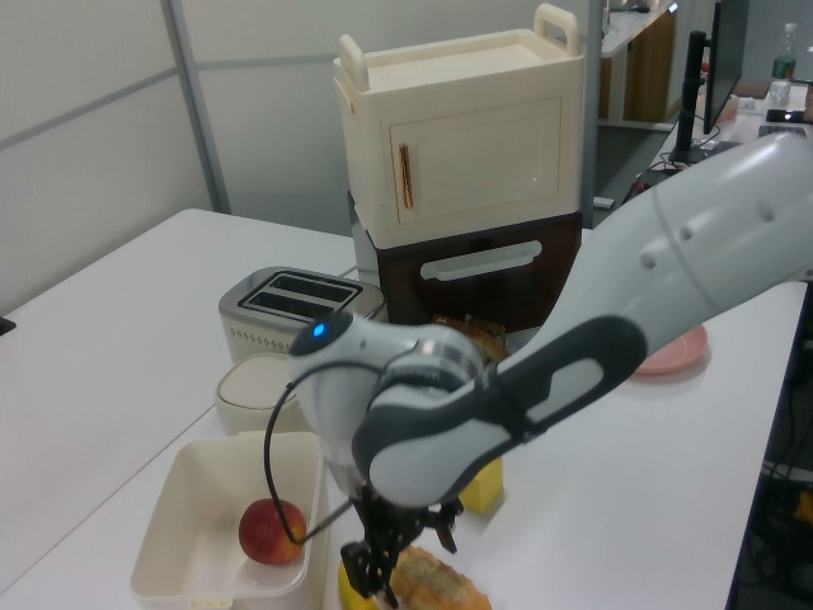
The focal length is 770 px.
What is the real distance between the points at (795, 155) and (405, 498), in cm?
38.3
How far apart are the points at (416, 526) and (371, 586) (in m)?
0.077
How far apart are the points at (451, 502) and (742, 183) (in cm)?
48.7
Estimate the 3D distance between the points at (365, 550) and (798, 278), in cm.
49.5
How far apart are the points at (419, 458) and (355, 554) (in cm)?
24.5
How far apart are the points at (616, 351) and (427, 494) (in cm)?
19.0
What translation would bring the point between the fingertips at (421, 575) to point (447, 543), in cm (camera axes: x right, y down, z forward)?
3.1, -3.4, 0.6
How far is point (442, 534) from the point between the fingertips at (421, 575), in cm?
5.2
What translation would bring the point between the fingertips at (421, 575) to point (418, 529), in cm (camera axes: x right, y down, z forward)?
-0.3, -6.3, -3.7
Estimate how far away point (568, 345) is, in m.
0.561
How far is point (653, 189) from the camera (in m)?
0.588
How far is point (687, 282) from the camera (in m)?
0.555
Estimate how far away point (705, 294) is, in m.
0.572
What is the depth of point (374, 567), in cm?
84.4
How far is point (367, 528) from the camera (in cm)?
80.6
